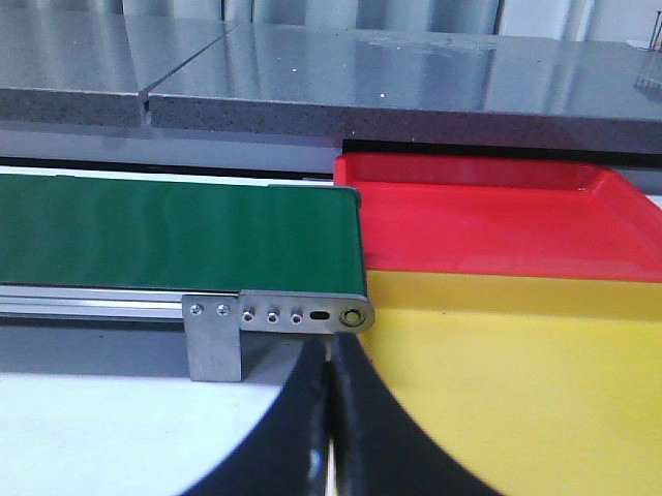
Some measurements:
Question: How far off is the yellow tray at pixel [530, 376] from whoever took this picture? In cm, please.
Answer: Close to 34.3 centimetres.

Question: What would it take, sideways and vertically, for the arm to point at the yellow tray at pixel [530, 376]? In cm, please.
Answer: 13.1 centimetres to the right and 13.8 centimetres down, then it's aligned.

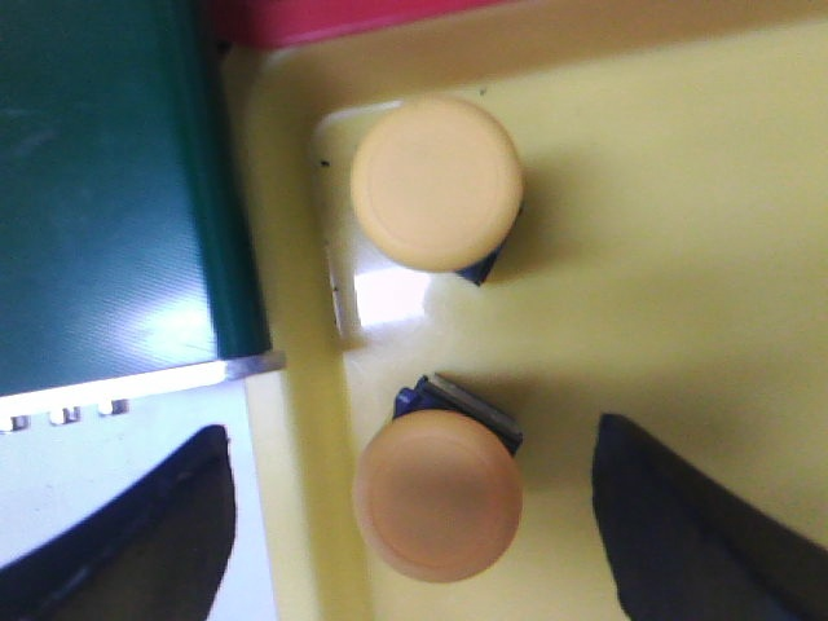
Question: How far off is the yellow tray at pixel [653, 291] from whoever took this picture? In cm, please.
Answer: Close to 21.2 centimetres.

Question: What would it take, sideways and vertically, for the arm to point at the yellow button at pixel [435, 174]? In cm, please.
Answer: 0.2 centimetres to the right and 4.6 centimetres up, then it's aligned.

